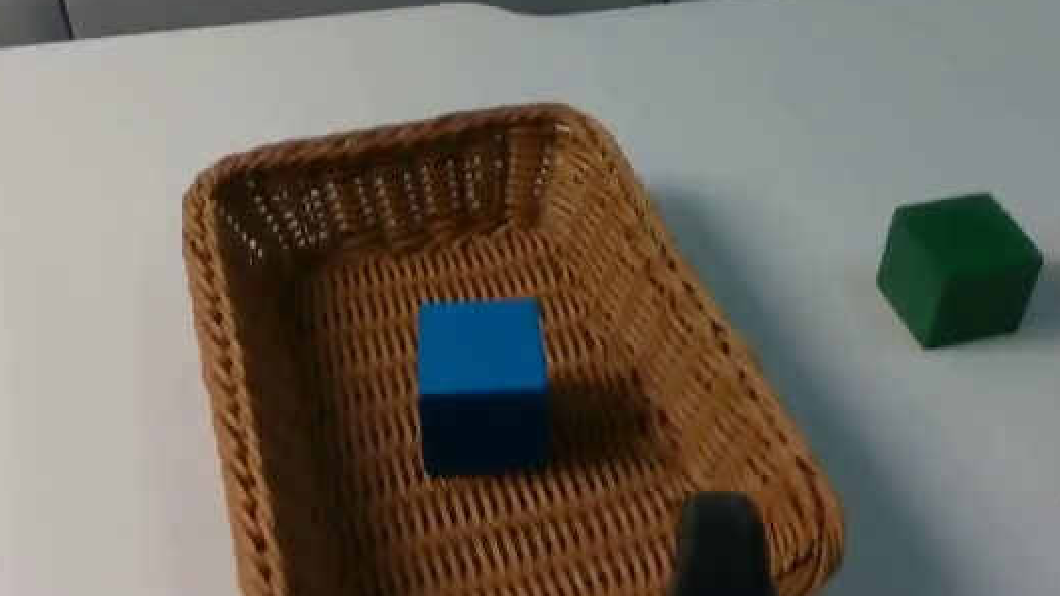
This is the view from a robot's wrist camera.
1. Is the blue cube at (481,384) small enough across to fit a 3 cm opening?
No
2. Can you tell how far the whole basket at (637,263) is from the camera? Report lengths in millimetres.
Approx. 541 mm
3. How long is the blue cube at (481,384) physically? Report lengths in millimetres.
Approx. 69 mm
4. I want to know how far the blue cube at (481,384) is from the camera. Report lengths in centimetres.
Approx. 47.2 cm
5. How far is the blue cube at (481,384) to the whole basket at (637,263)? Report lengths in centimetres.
Approx. 10.3 cm
